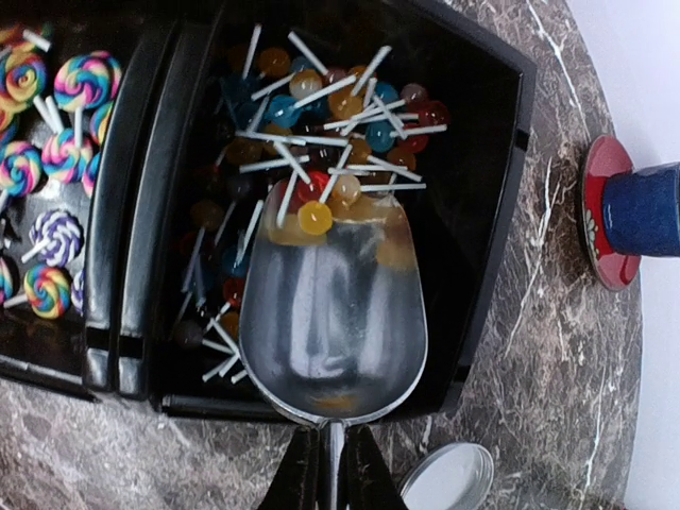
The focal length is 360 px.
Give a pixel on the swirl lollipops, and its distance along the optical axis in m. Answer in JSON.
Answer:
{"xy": [64, 86], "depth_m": 0.115}

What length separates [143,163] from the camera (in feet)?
0.265

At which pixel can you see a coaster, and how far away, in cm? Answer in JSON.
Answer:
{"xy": [595, 213], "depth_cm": 28.0}

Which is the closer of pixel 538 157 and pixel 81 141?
pixel 81 141

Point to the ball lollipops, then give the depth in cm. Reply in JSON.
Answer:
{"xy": [320, 106], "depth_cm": 14.6}

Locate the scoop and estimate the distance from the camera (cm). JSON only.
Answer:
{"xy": [332, 308], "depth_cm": 13.1}

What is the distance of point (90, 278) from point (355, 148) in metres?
0.114

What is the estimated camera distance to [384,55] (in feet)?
0.425

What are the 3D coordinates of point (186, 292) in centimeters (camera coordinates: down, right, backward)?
(1.6, -6.3, -15.1)

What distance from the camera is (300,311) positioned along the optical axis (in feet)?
0.421

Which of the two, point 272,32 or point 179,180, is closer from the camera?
point 179,180

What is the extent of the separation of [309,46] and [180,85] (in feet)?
0.244

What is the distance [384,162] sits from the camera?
0.155m

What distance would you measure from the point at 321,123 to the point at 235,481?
0.193 meters

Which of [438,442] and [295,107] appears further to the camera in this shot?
[438,442]

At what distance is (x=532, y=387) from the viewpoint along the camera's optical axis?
0.260m

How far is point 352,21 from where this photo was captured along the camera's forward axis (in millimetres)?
111

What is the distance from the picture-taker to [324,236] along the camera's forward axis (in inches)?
5.86

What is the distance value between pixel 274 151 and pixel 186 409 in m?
0.110

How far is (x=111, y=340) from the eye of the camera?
0.278 ft

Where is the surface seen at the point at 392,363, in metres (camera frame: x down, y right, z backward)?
(0.035, 0.020, -0.114)
